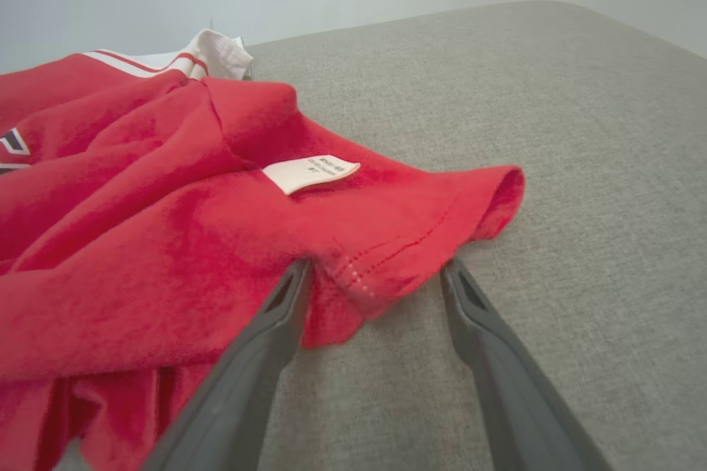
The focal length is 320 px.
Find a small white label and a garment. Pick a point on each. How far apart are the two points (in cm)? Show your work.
Small white label: pixel (298, 174), depth ~ 12.7 cm
Garment: pixel (138, 233), depth ~ 10.8 cm
Offset across the image ~ 5.5 cm
Depth offset = 12.7 - 10.8 = 1.9 cm
Distance = sqrt(offset across the image**2 + depth offset**2) = sqrt(5.5**2 + 1.9**2) = 5.8 cm
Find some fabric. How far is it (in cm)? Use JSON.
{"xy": [638, 273], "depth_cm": 11.8}
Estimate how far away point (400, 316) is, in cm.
11.4
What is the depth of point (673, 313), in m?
0.109
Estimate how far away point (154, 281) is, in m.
0.105
